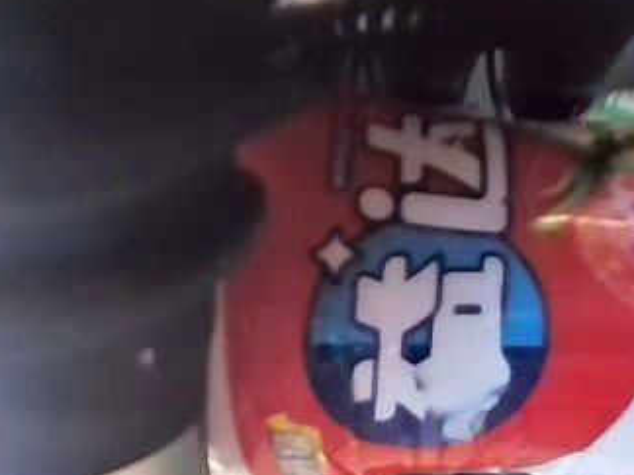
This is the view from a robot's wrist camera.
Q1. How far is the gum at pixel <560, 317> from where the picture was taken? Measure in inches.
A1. 2.9

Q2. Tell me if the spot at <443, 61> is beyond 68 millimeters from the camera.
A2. Yes.

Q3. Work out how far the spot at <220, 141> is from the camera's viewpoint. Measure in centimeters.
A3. 5.8

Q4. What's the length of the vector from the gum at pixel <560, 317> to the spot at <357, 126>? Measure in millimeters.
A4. 35

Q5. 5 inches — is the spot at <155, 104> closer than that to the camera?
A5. Yes.

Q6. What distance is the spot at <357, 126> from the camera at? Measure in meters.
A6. 0.079

